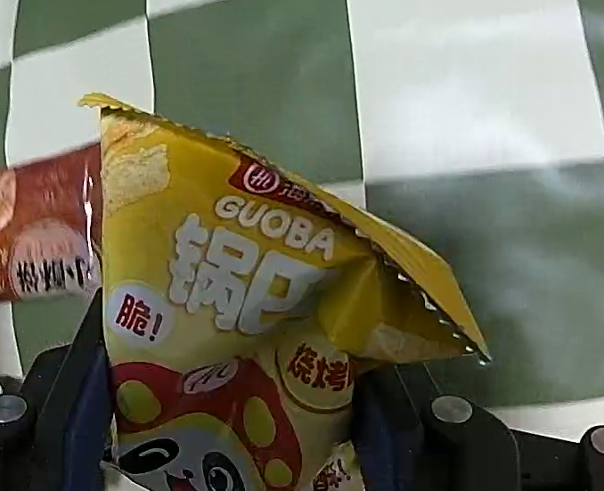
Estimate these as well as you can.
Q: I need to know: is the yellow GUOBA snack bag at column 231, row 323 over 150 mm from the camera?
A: No
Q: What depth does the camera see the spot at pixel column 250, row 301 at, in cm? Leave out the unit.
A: 9.1
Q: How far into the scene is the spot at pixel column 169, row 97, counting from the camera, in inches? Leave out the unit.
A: 8.5
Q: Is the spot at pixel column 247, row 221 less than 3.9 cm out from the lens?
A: No
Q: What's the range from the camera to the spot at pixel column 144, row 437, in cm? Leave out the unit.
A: 10.0
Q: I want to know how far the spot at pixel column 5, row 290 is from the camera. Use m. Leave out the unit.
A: 0.232
